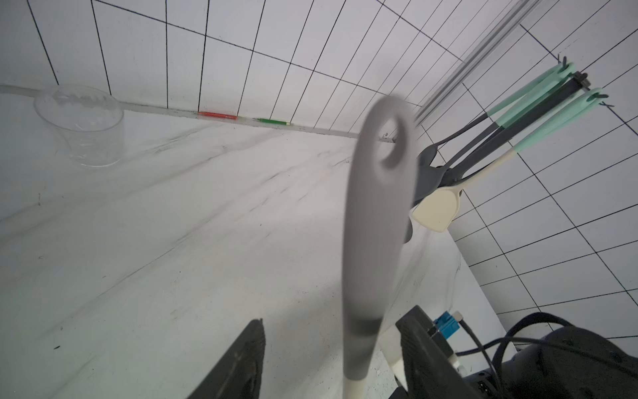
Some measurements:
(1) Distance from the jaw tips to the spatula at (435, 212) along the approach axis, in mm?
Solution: Estimated 355 millimeters.
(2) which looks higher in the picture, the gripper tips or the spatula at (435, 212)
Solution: The spatula at (435, 212) is higher in the picture.
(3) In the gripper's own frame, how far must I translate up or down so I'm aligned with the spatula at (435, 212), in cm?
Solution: Shift 15.1 centimeters down.
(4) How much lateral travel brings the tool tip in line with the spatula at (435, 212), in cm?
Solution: Roughly 22.7 centimeters right.
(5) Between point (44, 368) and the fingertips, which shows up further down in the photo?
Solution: In the photo, point (44, 368) appears further down.
